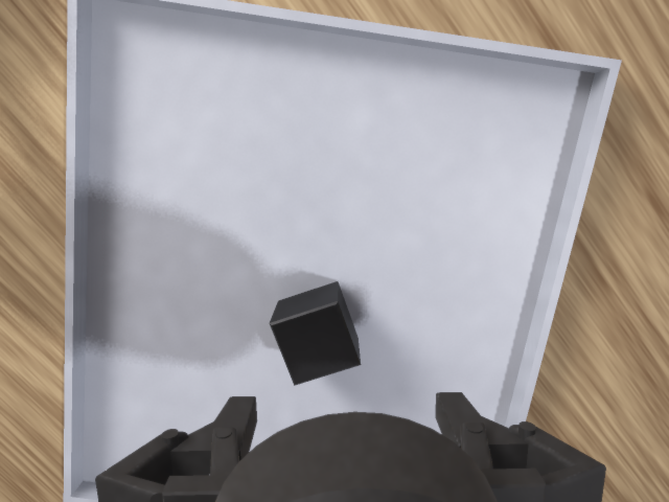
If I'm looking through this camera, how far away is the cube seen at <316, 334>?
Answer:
Roughly 7.1 in.
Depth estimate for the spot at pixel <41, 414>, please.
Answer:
Somewhere near 8.9 in.
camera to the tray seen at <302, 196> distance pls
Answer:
Roughly 7.8 in from the viewpoint.
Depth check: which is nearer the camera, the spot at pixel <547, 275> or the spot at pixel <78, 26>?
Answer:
The spot at pixel <78, 26> is closer.
